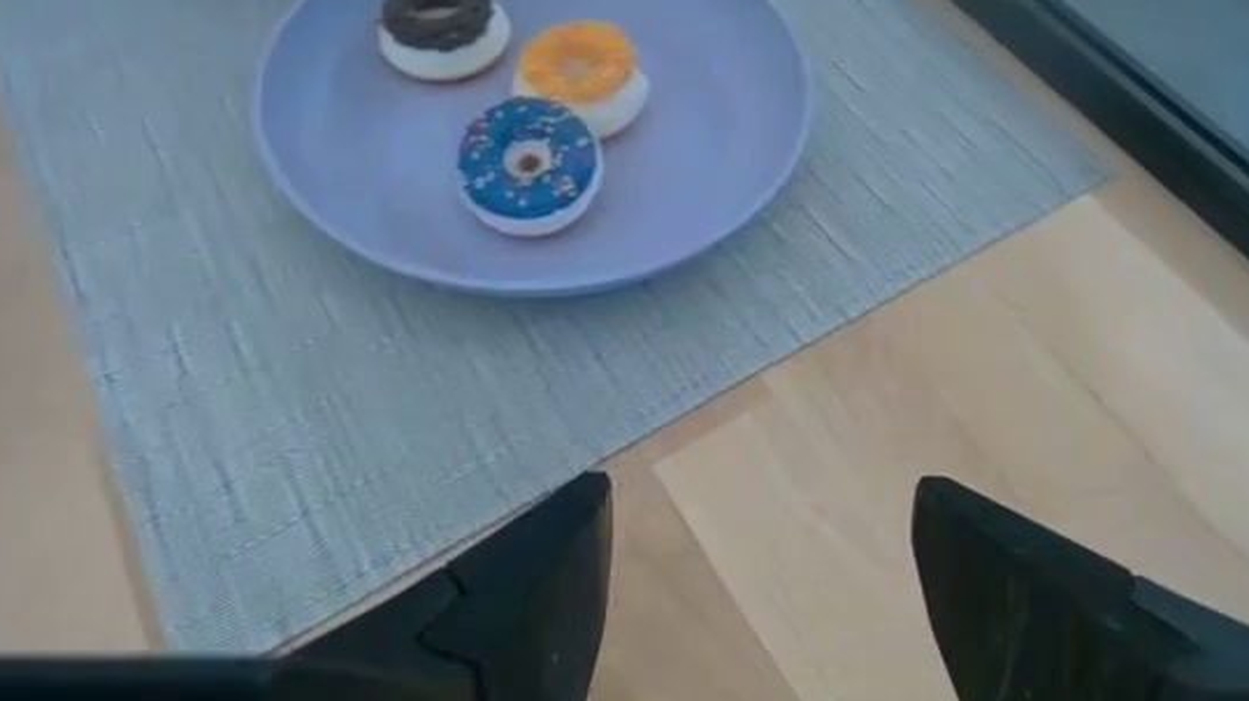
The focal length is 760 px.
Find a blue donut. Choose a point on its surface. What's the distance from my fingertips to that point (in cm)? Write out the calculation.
Where the fingertips would meet: pixel (770, 529), depth ≈ 10.9 cm
Blue donut: pixel (530, 147), depth ≈ 25.8 cm
Ahead = object depth − fingertip depth = 25.8 − 10.9 = 14.9 cm
Right of the fingertips ≈ -6.7 cm
Down from the fingertips ≈ -10.5 cm
Straight-line distance = √(ahead² + right² + down²) = √(14.9² + (-6.7)² + (-10.5)²) = 19.4 cm
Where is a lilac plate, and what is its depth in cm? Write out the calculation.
Position in the image: (361, 128)
Edge pixels: (261, 139), (802, 139)
Span in the image = 802 − 261 = 541 px
Actual span ≈ 18.5 cm
Distance from the camera = focal length × actual span / span in the image = 760 × 18.5 / 541 = 26.0 cm
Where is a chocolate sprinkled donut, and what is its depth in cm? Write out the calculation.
Position in the image: (428, 15)
Edge pixels: (381, 16), (491, 16)
Span in the image = 491 − 381 = 110 px
Actual span ≈ 4.2 cm
Distance from the camera = focal length × actual span / span in the image = 760 × 4.2 / 110 = 29.0 cm
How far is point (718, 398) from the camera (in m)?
0.244
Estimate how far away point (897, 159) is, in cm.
30.1
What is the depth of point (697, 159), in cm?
28.7
